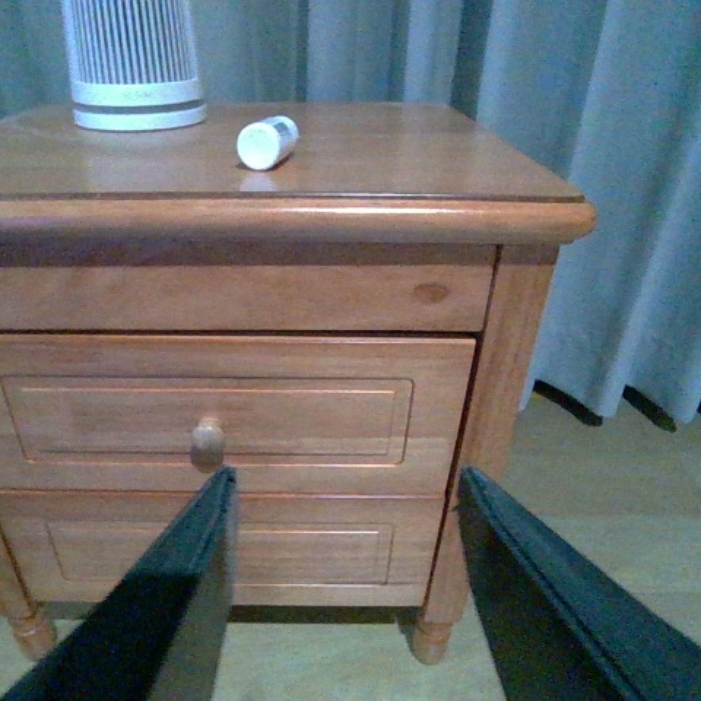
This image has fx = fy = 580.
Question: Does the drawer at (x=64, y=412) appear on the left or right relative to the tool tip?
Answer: Left.

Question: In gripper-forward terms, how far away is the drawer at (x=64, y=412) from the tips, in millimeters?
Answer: Roughly 277mm.

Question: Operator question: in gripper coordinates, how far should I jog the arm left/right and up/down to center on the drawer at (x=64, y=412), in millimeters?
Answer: 182mm left, 182mm down.

